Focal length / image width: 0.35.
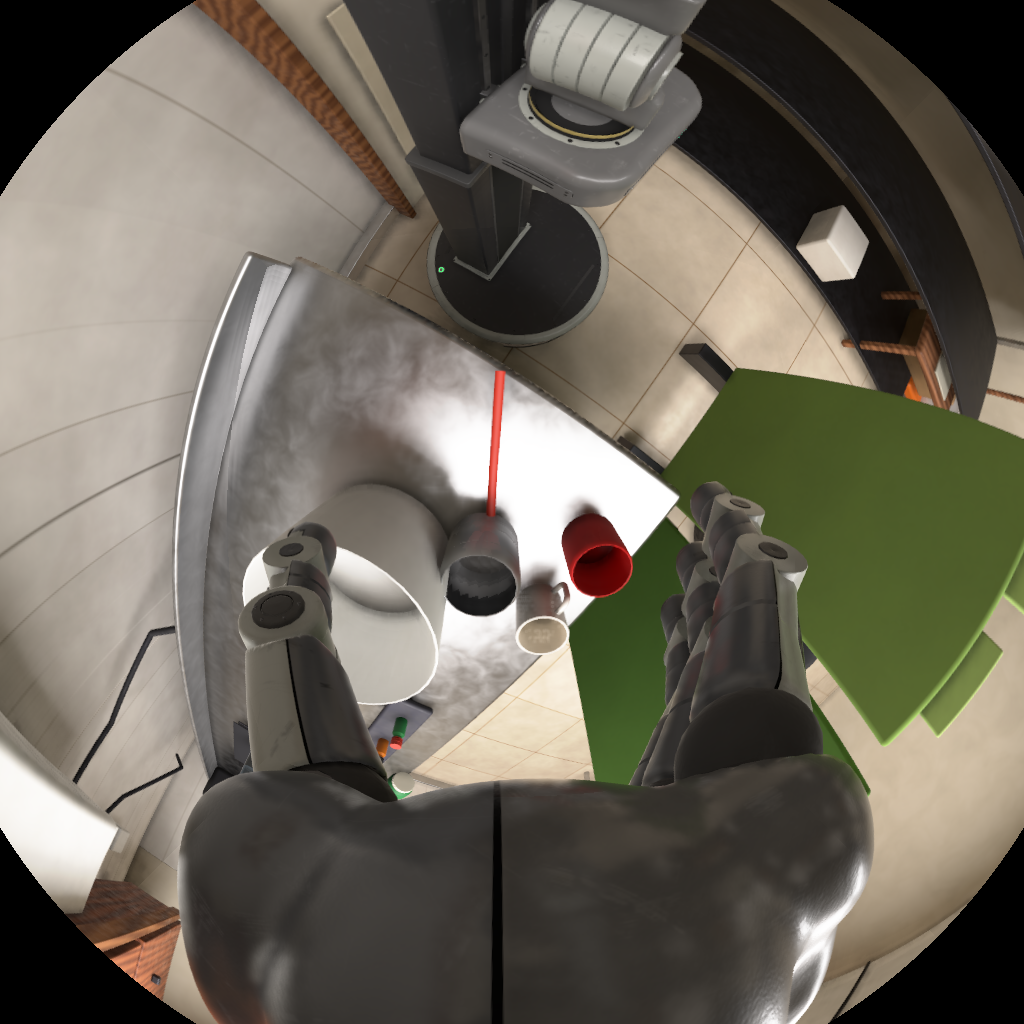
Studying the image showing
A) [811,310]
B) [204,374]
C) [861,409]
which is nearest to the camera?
[204,374]

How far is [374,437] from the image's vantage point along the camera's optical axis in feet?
1.792

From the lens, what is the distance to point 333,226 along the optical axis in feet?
2.784

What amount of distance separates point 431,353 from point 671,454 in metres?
1.293

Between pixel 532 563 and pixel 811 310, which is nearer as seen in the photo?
pixel 532 563

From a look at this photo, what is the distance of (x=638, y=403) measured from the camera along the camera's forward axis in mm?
1404

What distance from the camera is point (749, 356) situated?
130.1 centimetres

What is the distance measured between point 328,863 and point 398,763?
1.268 metres

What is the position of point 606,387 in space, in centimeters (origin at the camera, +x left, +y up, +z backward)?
(-38.3, 50.5, -137.9)

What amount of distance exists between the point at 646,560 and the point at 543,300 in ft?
3.118

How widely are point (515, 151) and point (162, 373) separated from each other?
3.105 ft

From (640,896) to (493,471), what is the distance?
1.807ft

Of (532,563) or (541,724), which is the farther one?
(541,724)

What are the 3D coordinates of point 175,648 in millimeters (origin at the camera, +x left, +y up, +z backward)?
(1651, -670, -1141)

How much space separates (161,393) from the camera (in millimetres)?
597

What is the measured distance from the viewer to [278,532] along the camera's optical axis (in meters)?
0.612

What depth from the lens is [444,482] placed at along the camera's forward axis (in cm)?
57.8

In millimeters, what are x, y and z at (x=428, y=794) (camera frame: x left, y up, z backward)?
(10, -32, -32)

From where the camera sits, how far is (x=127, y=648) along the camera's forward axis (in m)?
0.735

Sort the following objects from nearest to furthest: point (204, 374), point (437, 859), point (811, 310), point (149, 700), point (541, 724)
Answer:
point (437, 859) → point (204, 374) → point (149, 700) → point (811, 310) → point (541, 724)

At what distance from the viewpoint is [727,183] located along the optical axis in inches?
33.95

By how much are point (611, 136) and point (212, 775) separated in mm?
2650

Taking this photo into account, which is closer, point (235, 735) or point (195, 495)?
point (195, 495)
